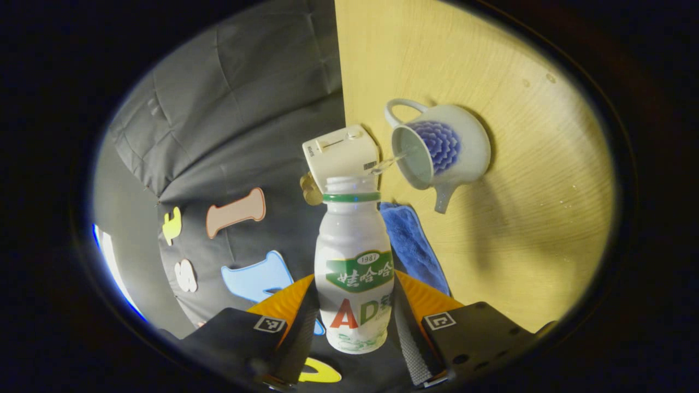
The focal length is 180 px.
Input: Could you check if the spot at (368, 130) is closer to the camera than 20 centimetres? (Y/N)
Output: N
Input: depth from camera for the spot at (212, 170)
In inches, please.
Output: 25.3 inches
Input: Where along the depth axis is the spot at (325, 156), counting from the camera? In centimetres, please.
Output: 37.7 centimetres
